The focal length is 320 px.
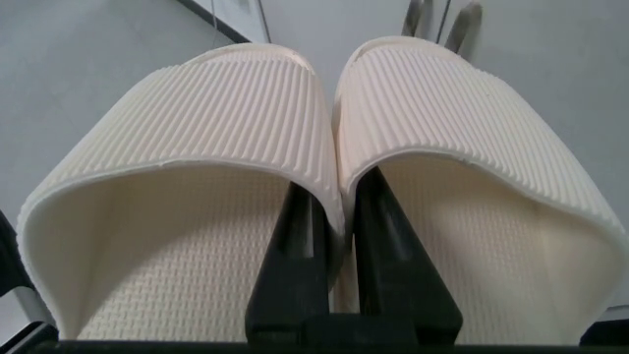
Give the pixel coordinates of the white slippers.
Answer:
(324,197)

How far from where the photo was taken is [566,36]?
0.207 m

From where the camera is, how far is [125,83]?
1388 millimetres
